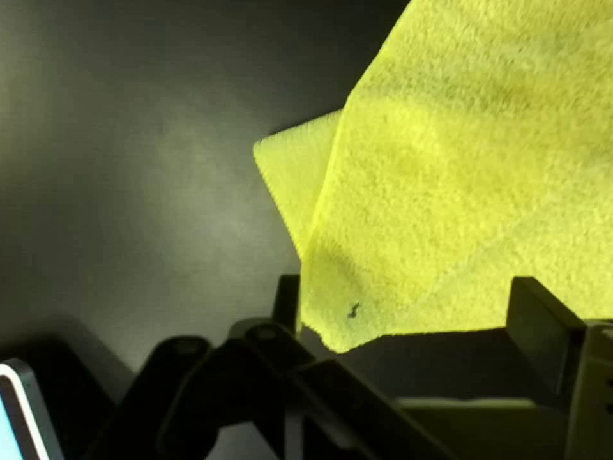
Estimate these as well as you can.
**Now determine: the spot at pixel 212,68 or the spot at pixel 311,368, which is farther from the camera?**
the spot at pixel 212,68

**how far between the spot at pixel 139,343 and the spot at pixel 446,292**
0.245 meters

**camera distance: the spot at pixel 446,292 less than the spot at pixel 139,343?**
yes

